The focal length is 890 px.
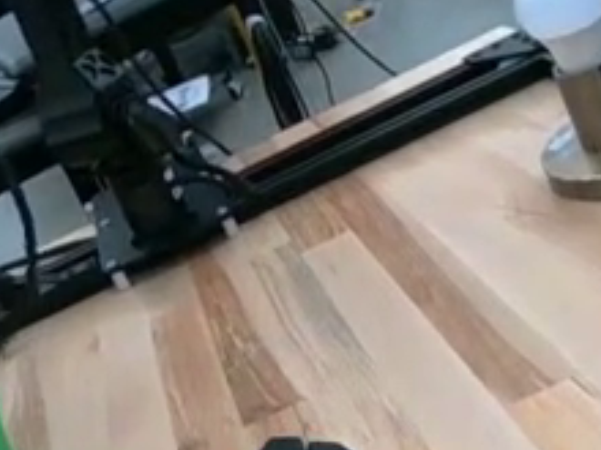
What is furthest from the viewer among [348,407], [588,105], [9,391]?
[9,391]

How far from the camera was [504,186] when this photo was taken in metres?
0.674

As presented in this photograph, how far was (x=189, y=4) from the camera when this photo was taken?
1223 millimetres

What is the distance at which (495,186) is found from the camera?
680 millimetres

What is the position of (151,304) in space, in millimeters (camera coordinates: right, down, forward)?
(-125, 66, 725)

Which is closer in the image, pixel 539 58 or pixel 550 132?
pixel 550 132

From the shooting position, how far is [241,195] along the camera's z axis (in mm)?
799

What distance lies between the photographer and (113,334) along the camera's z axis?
0.701 metres

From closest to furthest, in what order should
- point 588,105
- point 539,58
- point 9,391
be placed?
point 588,105 → point 9,391 → point 539,58

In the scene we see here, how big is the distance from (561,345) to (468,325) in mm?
62

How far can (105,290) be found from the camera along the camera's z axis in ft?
2.567

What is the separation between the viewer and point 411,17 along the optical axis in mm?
4085

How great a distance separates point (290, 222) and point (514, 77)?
9.58 inches

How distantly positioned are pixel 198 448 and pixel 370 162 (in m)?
0.361

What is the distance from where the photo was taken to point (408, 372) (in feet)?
1.701

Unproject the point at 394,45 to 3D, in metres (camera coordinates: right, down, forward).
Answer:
(0.378, -0.737, 3.830)

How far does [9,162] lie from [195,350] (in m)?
0.612

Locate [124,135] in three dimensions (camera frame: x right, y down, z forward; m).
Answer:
(-0.150, -0.075, 0.748)

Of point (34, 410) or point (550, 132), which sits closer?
point (34, 410)

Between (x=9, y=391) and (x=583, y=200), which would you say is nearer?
(x=583, y=200)

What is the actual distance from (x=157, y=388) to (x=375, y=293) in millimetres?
165

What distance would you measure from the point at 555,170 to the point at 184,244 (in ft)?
1.035

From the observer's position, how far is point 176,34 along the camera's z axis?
48.76 inches
